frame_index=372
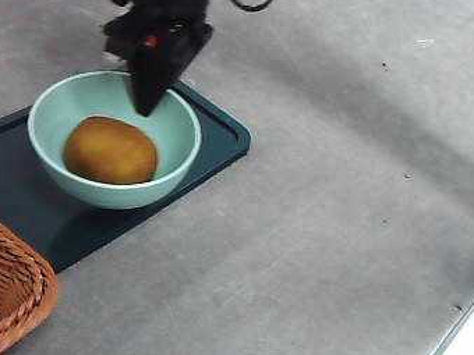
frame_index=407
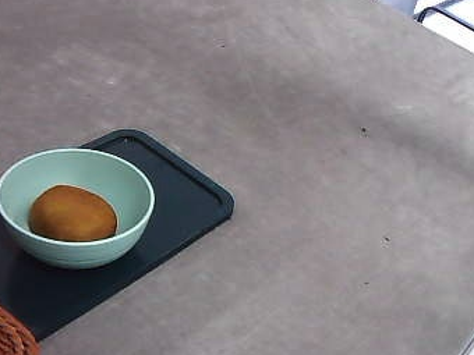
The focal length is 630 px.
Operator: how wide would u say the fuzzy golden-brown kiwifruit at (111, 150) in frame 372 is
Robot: 74 mm
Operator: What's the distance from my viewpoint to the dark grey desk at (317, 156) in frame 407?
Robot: 740 mm
